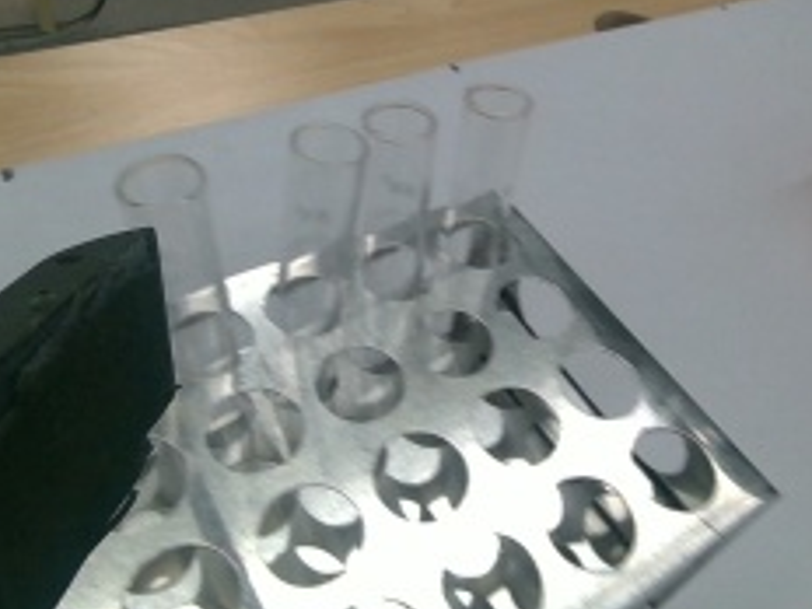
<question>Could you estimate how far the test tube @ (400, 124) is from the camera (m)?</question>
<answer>0.157 metres.</answer>
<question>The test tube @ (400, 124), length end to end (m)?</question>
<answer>0.045 metres.</answer>
